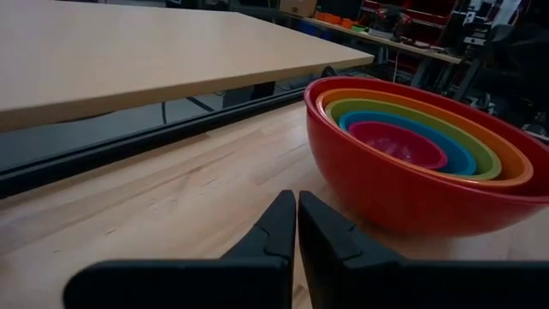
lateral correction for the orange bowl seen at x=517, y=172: right
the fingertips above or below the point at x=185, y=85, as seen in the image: below
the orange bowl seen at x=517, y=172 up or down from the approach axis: down
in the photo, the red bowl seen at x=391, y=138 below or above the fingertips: above
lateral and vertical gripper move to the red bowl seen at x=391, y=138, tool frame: right 5.6in; down 1.9in
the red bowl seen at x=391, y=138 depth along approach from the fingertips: 10.3in
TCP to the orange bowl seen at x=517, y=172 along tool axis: 5.8in
